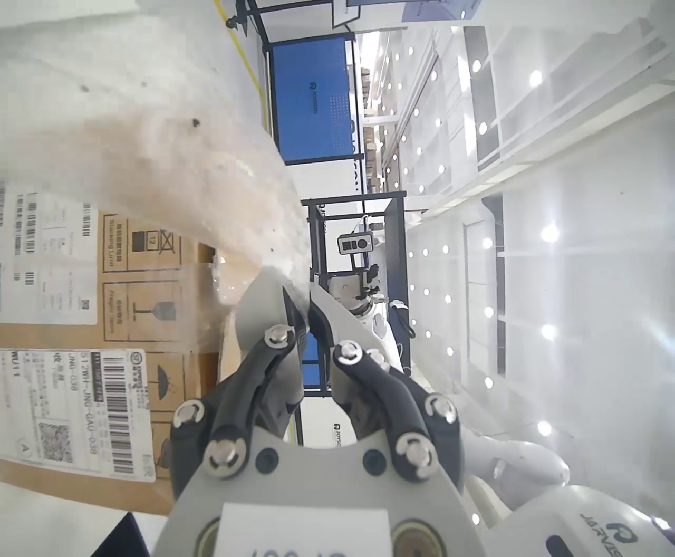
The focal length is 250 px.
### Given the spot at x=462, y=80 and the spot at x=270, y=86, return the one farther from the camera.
The spot at x=462, y=80 is farther.

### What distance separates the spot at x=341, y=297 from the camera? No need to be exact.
Maybe 0.4 meters.

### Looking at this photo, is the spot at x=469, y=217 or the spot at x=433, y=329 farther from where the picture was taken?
I'd go with the spot at x=433, y=329.

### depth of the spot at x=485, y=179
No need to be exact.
The spot at x=485, y=179 sits about 4.2 meters away.

